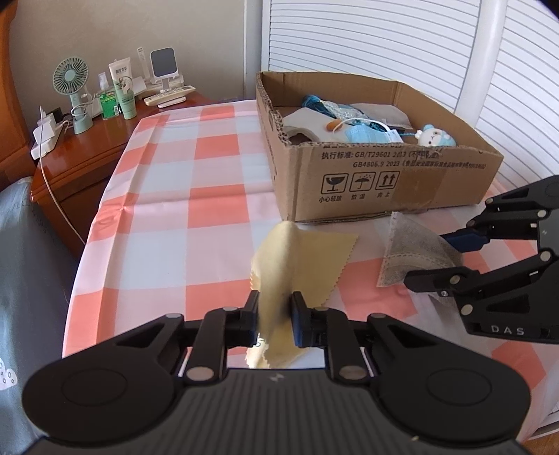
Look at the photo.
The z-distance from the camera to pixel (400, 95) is 0.372 m.
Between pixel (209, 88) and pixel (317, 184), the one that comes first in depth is pixel (317, 184).
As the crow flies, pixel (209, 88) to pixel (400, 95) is 0.755 m.
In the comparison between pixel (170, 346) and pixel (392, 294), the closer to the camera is pixel (170, 346).
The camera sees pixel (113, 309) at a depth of 0.163 m.
